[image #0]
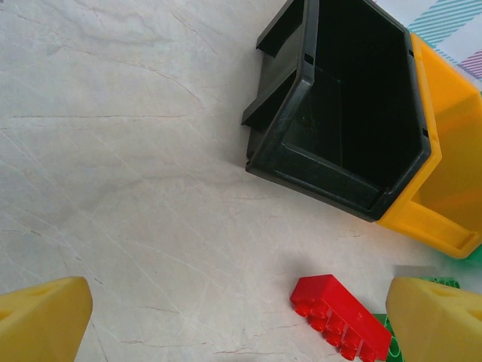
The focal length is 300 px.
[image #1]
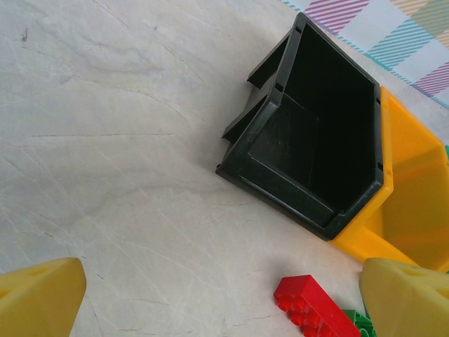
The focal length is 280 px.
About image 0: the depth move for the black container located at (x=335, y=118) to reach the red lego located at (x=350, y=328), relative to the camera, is closer
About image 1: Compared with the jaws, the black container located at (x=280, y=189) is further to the right in the image.
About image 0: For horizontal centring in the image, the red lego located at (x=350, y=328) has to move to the left.
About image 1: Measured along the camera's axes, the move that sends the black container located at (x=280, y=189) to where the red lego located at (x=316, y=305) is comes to 2.3 cm right, 8.5 cm down and 1.7 cm back.
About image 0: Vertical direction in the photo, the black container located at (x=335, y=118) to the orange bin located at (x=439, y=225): down.
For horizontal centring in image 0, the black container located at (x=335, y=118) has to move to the left.
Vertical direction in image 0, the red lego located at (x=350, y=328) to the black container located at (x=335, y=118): up.
